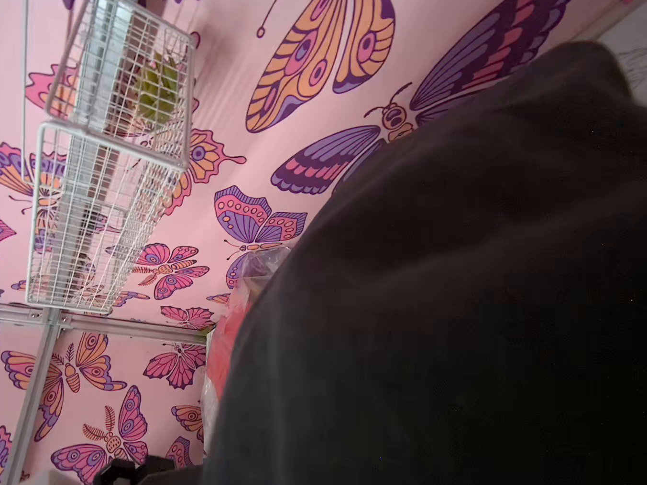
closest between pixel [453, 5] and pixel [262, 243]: pixel [453, 5]
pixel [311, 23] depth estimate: 32.9 cm
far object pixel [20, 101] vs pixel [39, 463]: pixel [39, 463]
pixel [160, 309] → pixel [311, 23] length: 72.5 cm
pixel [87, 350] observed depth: 73.5 cm
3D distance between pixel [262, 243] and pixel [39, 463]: 65.4 cm
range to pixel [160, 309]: 79.0 cm
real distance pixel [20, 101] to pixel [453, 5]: 47.6 cm
